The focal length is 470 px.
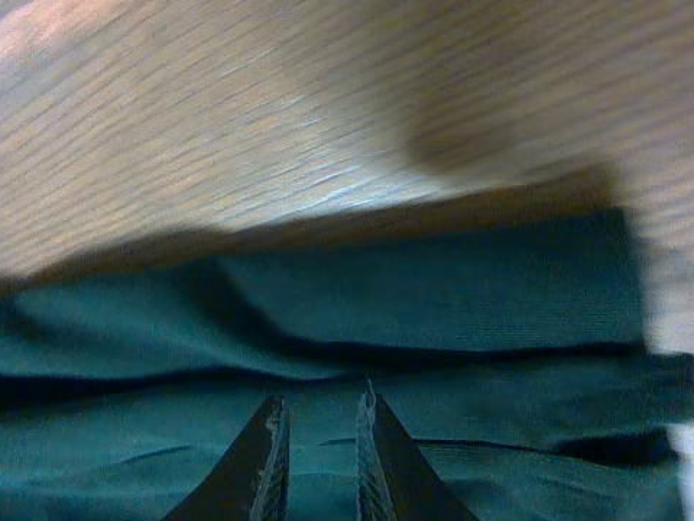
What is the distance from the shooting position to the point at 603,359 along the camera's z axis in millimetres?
147

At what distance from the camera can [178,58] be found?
0.151 meters

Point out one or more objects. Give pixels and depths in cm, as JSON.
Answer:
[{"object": "cloth", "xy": [446, 295], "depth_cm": 15.0}]

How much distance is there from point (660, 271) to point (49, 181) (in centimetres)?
21.3

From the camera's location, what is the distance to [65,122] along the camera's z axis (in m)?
0.167

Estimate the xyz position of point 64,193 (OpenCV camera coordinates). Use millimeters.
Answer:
(-111, -26, 177)

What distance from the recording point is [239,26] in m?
0.144

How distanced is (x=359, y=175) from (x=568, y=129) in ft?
0.201

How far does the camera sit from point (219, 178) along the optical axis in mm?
161

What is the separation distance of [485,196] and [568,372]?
0.198 feet

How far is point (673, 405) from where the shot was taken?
5.70 inches

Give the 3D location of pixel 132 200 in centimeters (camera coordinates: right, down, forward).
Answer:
(-8.1, -2.2, 17.2)

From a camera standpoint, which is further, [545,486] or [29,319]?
[29,319]

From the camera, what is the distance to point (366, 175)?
15.0cm

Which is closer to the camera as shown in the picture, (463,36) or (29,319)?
(463,36)

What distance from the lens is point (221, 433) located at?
0.572ft

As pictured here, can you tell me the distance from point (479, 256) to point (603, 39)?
66mm

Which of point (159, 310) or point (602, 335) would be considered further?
point (159, 310)
